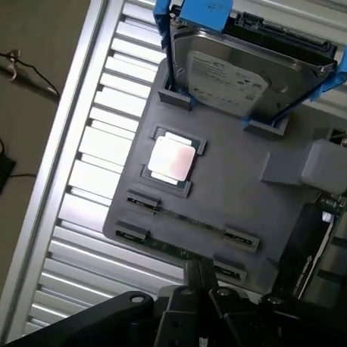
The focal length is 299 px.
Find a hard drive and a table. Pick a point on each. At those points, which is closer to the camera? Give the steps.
Hard drive: at (228, 72), depth ≈ 21.1 cm
Table: at (85, 162), depth ≈ 33.8 cm
Compare the depths: 21.1 < 33.8
Closer to the camera: hard drive
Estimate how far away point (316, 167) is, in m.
0.18
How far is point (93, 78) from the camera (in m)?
0.33
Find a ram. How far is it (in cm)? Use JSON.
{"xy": [186, 220], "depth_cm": 32.3}
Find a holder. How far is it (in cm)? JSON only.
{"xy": [235, 205], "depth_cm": 32.2}
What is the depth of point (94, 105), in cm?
33.6
